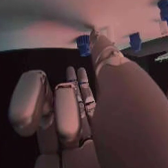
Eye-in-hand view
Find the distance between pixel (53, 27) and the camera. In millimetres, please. Approximately 89mm.
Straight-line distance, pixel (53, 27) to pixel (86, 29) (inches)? Approximately 1.6in.
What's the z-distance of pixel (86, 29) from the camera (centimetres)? Approximately 10.7cm.
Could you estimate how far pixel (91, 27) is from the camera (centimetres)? Approximately 10.6cm.
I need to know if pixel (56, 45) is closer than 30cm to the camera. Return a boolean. True
